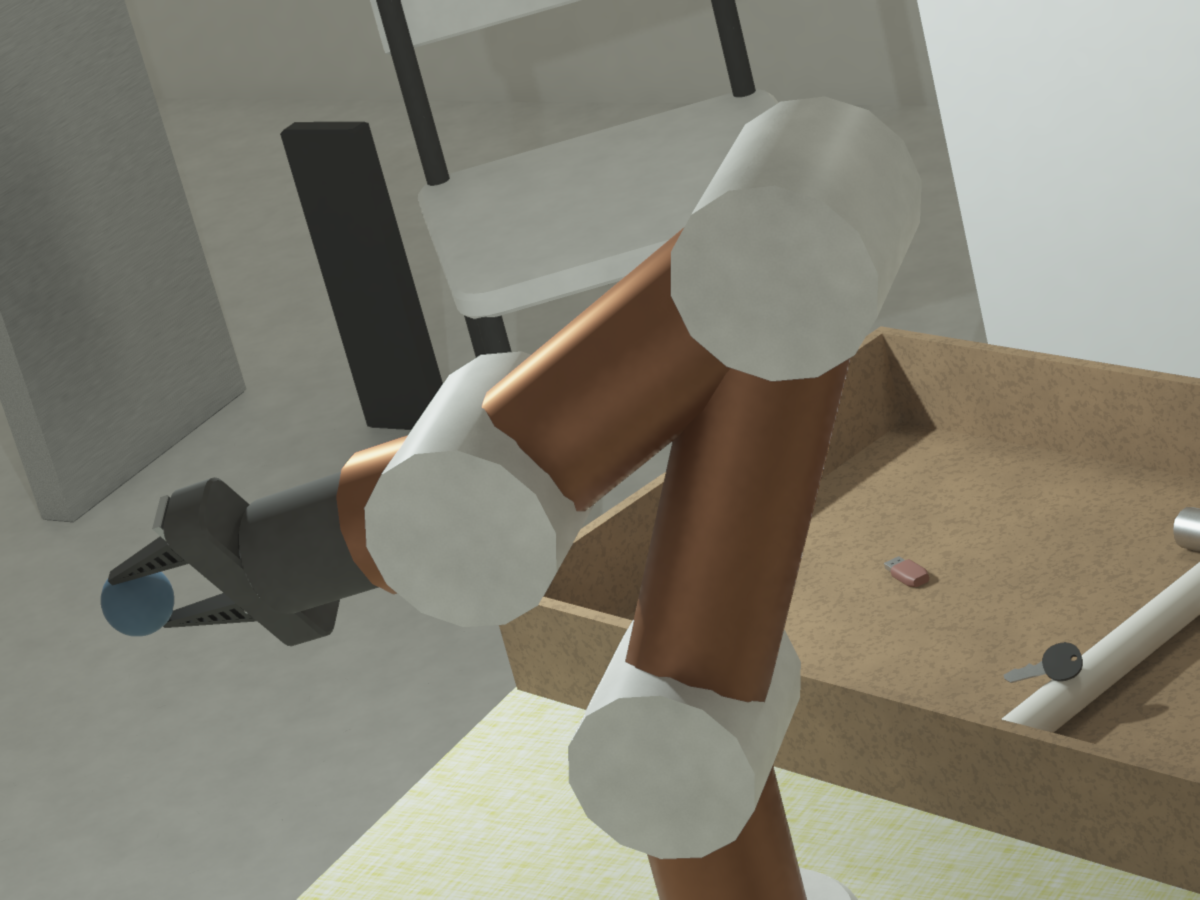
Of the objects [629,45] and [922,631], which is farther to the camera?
[629,45]

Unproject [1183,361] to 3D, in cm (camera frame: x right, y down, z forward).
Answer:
(46.4, -7.0, 258.0)

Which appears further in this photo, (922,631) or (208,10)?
(208,10)

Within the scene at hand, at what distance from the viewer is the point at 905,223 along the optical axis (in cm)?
154.5

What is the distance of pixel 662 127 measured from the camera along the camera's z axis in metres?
3.83

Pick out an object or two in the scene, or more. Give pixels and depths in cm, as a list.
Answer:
- ball (138, 604): 174.0 cm

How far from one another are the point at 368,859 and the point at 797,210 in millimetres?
660

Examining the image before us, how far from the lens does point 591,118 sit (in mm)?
5343

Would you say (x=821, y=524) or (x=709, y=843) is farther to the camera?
(x=821, y=524)

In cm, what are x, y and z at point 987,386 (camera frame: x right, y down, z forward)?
(27.1, -4.4, 226.7)

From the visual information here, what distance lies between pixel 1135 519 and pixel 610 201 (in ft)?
5.21

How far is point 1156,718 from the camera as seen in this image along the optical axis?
1909 millimetres

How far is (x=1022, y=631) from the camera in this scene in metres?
2.04

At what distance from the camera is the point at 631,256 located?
349.8cm

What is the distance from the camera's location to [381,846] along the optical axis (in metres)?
1.99

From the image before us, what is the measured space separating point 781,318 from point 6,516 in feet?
10.06

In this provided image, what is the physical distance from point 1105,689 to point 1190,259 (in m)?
0.68

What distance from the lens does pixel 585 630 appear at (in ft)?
6.71
